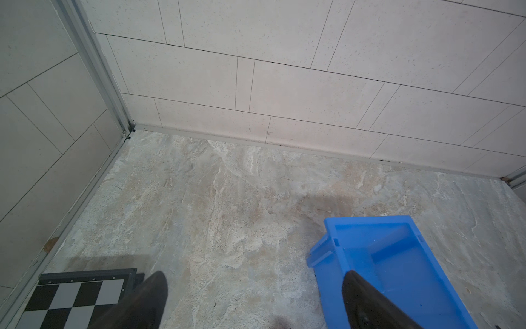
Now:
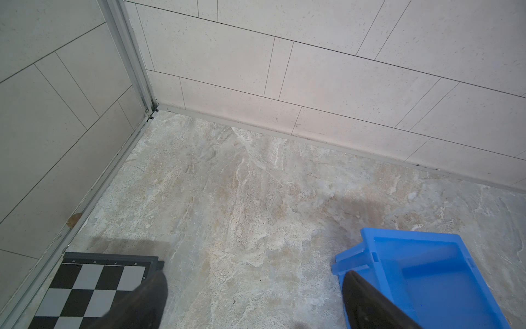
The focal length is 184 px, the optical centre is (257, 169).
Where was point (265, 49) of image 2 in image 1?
[231, 68]
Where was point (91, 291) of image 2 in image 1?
[69, 309]
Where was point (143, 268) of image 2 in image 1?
[122, 281]
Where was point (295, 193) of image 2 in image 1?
[270, 196]
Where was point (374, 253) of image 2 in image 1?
[335, 239]
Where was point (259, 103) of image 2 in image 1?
[232, 116]
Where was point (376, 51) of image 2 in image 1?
[327, 64]
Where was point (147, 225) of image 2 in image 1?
[126, 241]
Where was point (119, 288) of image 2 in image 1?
[97, 303]
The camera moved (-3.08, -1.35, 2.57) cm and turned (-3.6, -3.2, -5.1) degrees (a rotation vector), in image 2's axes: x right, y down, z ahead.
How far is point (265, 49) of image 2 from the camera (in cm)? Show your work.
In image 1: (231, 68)
Lens distortion: small, but non-square pixels can throw off triangulation
Depth ≈ 35.7 cm
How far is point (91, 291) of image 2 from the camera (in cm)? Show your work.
In image 1: (69, 309)
Lens distortion: small, but non-square pixels can throw off triangulation
Depth ≈ 23.0 cm
